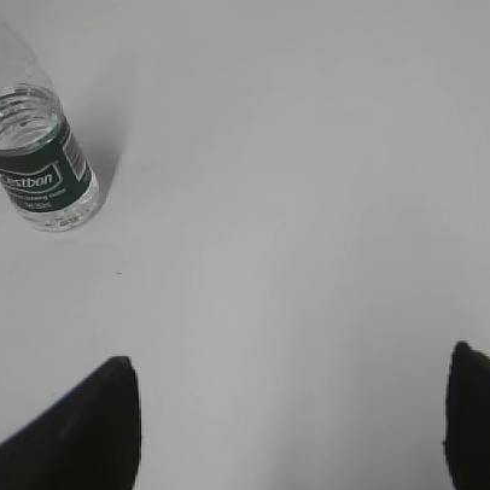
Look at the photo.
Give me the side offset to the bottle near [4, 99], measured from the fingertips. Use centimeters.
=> left: 15.9
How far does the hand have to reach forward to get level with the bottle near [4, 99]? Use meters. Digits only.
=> 0.254
